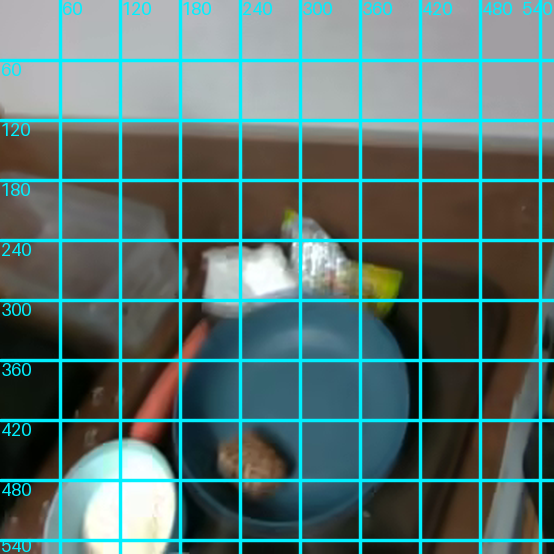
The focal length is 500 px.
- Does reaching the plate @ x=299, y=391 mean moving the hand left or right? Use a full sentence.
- To center on the plate @ x=299, y=391, the arm must translate right.
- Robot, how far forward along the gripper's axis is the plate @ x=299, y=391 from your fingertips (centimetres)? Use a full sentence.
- The forward offset of the plate @ x=299, y=391 from the gripper's fingertips along the approach axis is 30.1 cm.
